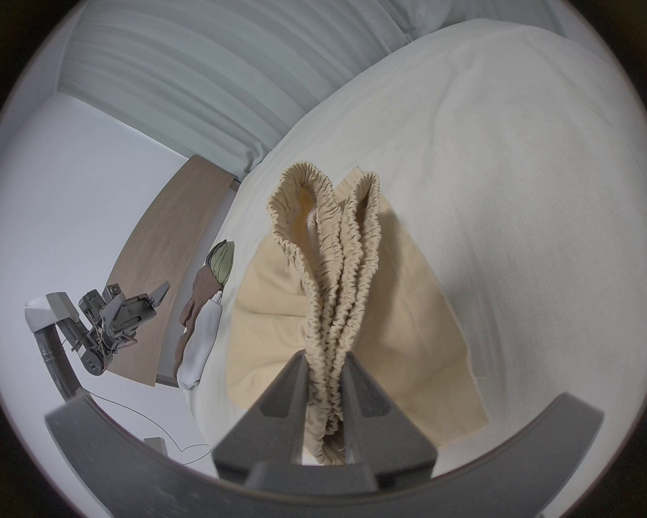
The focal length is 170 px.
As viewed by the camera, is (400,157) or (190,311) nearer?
(400,157)

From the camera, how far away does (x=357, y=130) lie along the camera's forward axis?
0.941 ft

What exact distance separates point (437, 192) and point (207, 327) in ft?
1.726

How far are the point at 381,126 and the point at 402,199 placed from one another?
179 mm

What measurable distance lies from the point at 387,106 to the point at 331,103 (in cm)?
53.7

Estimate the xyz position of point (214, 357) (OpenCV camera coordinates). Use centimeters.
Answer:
(-24.8, 22.4, 32.8)

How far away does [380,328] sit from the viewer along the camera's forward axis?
0.375 feet

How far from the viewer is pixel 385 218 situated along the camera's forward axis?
14.7 cm

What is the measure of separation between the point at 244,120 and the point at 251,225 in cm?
95.0

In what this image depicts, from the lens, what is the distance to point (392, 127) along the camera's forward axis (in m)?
0.211

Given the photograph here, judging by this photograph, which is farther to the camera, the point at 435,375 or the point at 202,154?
the point at 202,154

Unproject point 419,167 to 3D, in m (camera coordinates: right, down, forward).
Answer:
(0.094, -0.090, 0.146)

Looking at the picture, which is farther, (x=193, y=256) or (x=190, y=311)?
(x=193, y=256)

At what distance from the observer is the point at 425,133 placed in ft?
0.509

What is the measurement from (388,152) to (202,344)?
1.820ft

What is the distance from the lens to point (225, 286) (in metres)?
0.457

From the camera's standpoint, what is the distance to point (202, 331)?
38.5 centimetres

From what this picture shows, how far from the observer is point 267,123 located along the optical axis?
947mm

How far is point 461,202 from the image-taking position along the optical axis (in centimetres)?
10.7

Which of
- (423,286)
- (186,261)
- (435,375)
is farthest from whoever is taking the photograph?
(186,261)

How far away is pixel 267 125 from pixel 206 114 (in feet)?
1.419

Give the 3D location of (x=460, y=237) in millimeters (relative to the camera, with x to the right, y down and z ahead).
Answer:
(95, -15, 101)

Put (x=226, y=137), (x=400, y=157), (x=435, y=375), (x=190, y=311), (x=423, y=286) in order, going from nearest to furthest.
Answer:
(x=435, y=375) < (x=423, y=286) < (x=400, y=157) < (x=190, y=311) < (x=226, y=137)
